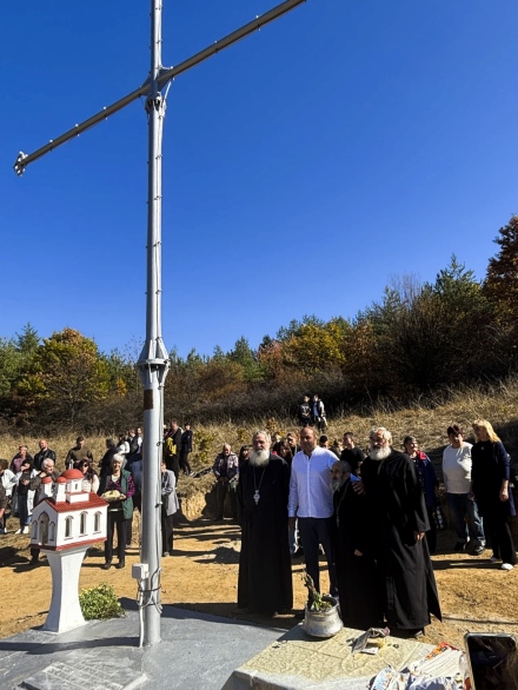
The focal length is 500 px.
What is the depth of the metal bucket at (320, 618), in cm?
361.3
